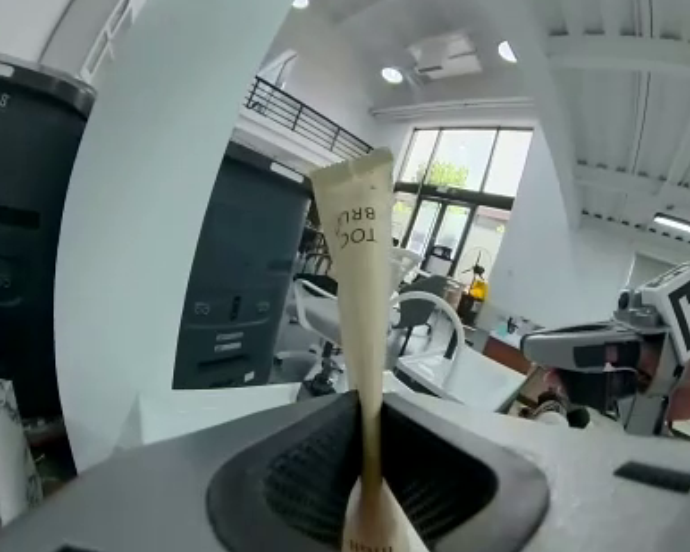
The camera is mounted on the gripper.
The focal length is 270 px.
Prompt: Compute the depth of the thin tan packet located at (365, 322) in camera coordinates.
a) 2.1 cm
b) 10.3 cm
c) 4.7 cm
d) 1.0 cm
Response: b

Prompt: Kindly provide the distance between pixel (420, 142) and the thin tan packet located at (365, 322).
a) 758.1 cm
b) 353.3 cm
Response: a

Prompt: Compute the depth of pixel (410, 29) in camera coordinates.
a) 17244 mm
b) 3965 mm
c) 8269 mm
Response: b

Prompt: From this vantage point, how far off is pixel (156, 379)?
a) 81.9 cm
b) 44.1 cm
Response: b

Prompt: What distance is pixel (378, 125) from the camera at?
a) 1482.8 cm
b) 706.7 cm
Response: b

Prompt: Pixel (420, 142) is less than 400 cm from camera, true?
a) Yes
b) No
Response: b

